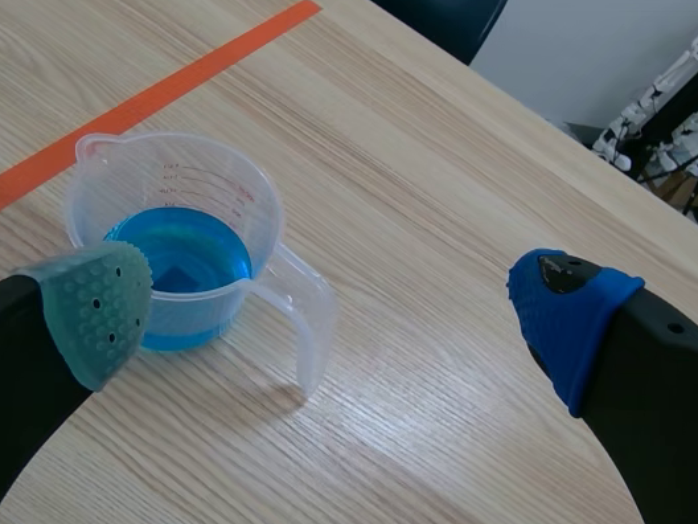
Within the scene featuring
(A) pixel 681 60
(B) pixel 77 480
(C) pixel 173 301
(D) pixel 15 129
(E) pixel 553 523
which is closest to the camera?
(C) pixel 173 301

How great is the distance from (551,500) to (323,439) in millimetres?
149

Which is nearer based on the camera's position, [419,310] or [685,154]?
[419,310]

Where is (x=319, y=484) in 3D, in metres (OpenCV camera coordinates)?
(-0.015, 0.118, 0.277)

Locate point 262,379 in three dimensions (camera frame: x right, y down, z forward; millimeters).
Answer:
(-49, 66, 298)

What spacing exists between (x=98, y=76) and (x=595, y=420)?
39.3 centimetres

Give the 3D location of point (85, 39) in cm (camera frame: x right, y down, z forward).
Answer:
(-19.5, -16.5, 38.8)

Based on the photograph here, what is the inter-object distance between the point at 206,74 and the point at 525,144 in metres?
0.30

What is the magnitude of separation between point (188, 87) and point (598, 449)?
39.3 centimetres

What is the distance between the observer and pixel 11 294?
8.5cm

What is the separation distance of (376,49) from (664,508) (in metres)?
0.49

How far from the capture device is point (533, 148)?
0.49 m

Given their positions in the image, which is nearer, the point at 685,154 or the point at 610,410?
the point at 610,410

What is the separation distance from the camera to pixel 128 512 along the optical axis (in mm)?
246

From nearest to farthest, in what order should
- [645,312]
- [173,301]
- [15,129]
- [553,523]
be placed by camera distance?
[645,312]
[173,301]
[553,523]
[15,129]

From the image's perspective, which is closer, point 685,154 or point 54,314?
point 54,314

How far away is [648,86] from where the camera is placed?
1595mm

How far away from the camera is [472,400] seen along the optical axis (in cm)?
33.2

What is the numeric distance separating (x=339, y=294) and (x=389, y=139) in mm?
161

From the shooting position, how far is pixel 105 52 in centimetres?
38.7

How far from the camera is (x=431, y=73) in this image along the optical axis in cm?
50.5

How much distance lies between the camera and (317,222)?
367mm

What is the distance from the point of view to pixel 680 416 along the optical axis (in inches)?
2.89
